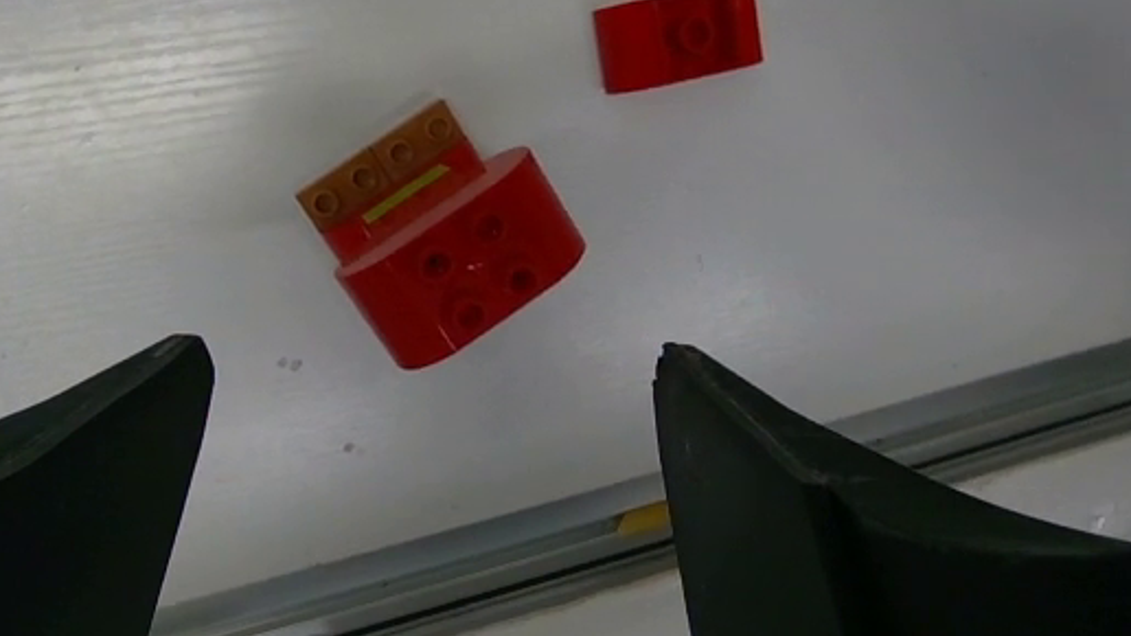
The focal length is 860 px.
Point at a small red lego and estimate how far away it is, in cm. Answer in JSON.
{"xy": [698, 33], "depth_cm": 31.3}
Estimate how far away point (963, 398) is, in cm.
38.9
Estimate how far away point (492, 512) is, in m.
0.35
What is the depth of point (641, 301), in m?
0.35
